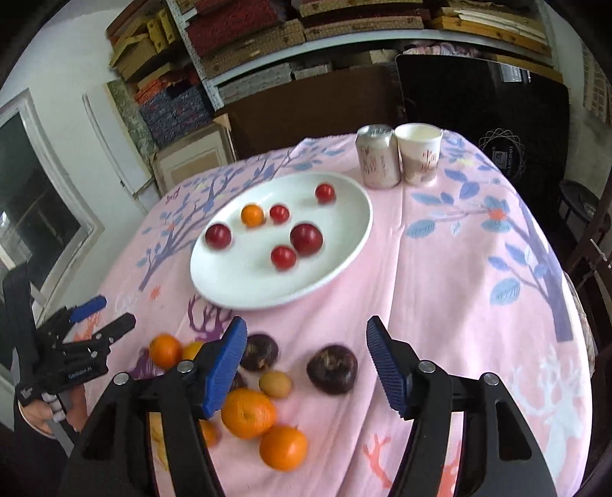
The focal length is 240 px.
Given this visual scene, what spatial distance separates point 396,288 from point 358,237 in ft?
0.228

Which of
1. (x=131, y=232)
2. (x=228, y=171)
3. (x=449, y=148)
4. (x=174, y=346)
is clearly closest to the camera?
(x=174, y=346)

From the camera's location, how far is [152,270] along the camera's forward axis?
0.387 m

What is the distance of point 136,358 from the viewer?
257mm

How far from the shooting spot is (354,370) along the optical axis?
0.172m

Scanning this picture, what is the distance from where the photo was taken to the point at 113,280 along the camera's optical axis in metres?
0.411

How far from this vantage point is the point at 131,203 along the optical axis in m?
1.161

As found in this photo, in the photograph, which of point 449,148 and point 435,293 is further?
point 449,148

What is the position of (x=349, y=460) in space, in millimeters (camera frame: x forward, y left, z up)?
(132, -32, -156)

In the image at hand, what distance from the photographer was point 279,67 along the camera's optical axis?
84.1 centimetres

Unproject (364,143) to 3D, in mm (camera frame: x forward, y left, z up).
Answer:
(299, -81, 167)

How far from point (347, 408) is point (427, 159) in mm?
314

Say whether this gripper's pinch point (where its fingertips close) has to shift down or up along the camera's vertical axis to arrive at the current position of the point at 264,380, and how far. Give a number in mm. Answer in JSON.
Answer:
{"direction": "down", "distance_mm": 66}

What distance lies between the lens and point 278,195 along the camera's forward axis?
38.4 centimetres

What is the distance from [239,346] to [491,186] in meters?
0.374

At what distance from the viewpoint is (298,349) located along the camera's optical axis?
0.706 feet

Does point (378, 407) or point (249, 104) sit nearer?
point (378, 407)

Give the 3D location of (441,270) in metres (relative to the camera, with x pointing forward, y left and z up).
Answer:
(0.217, -0.139, -0.010)

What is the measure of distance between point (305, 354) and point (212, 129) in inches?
48.52

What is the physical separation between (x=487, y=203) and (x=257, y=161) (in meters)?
0.504

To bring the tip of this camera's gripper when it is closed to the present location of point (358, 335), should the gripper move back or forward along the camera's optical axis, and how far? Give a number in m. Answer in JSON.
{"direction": "forward", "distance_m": 0.078}

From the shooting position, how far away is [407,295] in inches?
8.48

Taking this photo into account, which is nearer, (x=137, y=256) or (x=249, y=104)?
(x=137, y=256)

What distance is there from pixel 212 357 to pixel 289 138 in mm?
1163

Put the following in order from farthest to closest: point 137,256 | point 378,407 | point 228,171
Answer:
point 228,171
point 137,256
point 378,407

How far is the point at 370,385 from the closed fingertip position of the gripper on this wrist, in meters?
0.094

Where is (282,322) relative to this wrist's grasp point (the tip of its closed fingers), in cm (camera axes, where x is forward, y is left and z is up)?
(11.1, 2.7, -2.8)
